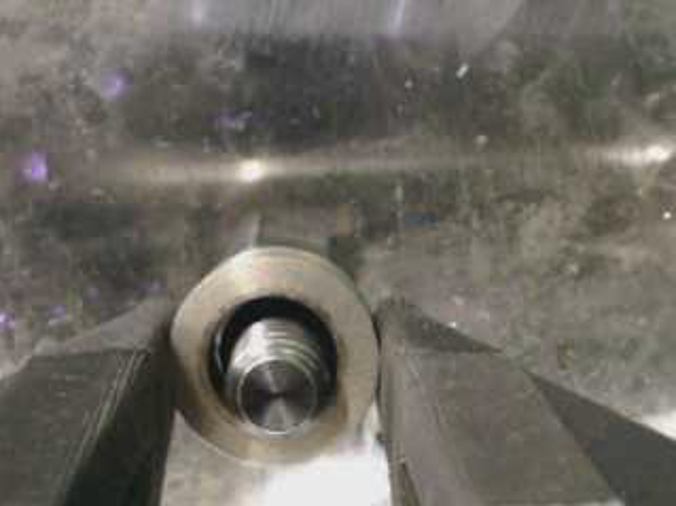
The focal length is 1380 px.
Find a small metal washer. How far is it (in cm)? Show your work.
Position in the image: (263, 272)
Edge pixels: (264, 249), (287, 459)
Size in the image = sqrt((287 - 264)**2 + (459 - 249)**2) = 211 px
Physical size ~ 2.6 cm
Depth = focal length * physical size / size in the image = 1380 * 2.6 / 211 = 17.0 cm
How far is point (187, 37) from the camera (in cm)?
19.7
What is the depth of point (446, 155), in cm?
20.1
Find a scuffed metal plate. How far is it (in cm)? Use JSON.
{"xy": [452, 96], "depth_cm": 19.9}
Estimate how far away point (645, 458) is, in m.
0.100
